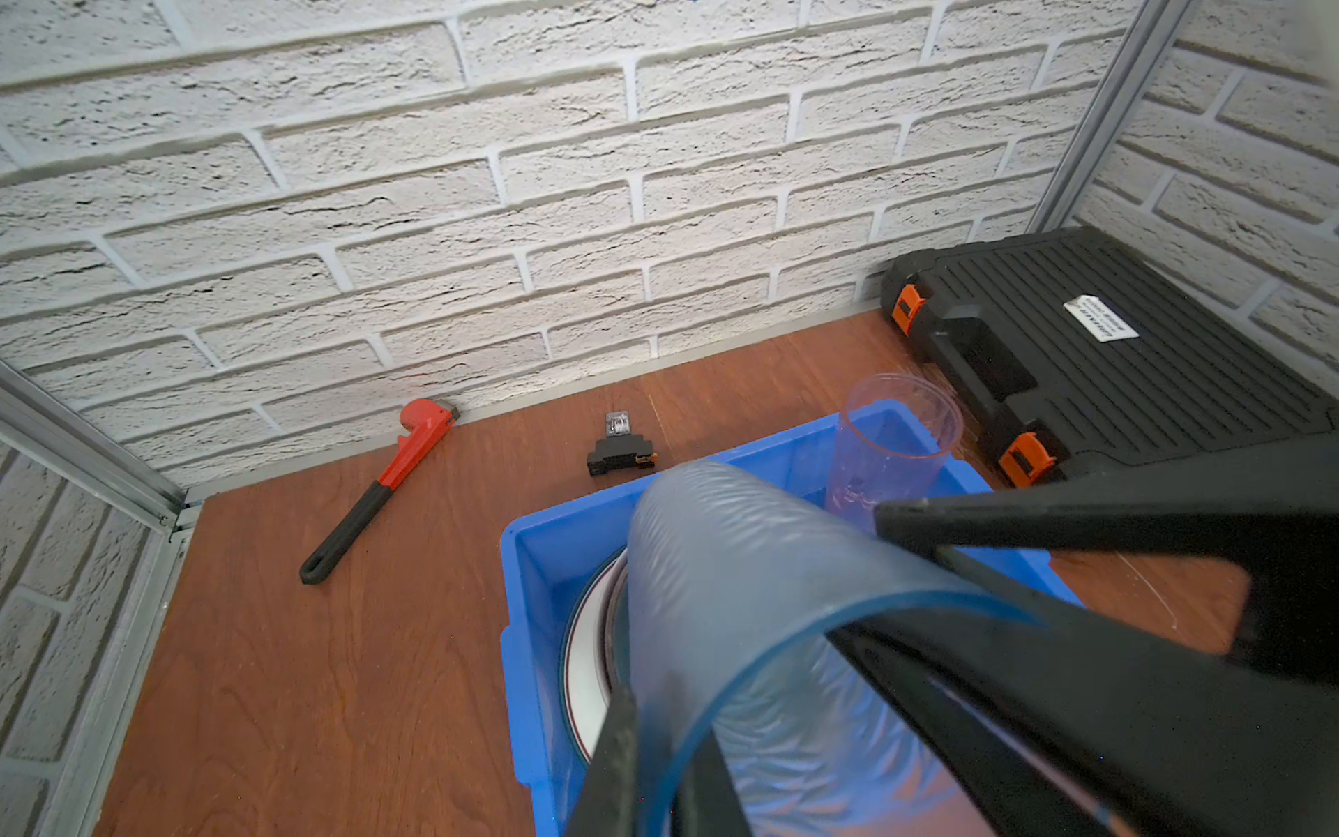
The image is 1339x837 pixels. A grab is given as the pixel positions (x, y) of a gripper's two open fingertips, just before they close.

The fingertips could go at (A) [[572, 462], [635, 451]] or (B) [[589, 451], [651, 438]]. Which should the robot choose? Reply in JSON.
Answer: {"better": "B", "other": "finger_hits_object"}

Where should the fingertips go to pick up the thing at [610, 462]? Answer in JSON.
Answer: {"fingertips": [[585, 458], [658, 446]]}

